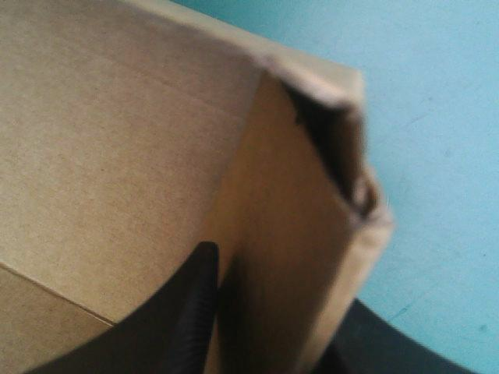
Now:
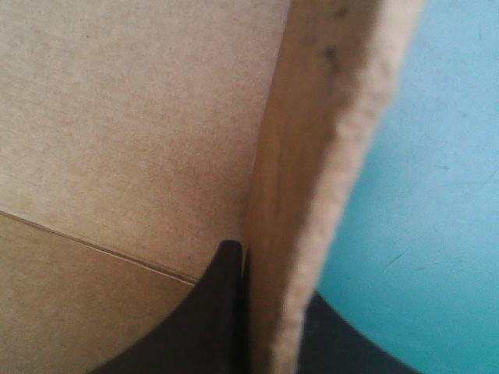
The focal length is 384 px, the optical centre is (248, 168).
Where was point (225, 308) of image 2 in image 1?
on the gripper
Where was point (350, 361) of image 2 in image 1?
on the gripper
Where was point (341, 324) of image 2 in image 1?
on the gripper
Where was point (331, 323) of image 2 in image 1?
on the gripper
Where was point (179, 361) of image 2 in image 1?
on the gripper
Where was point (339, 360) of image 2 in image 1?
on the gripper
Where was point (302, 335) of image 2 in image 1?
on the gripper
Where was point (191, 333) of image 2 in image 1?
on the gripper
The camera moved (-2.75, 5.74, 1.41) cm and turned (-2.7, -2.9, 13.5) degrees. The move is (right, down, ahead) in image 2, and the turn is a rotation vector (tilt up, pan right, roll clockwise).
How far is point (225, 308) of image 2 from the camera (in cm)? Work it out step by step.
In image 1: it moves with the camera, so can't triangulate
Depth ≈ 8.1 cm
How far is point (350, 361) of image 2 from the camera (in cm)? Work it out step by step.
In image 1: it moves with the camera, so can't triangulate
Depth ≈ 6.3 cm
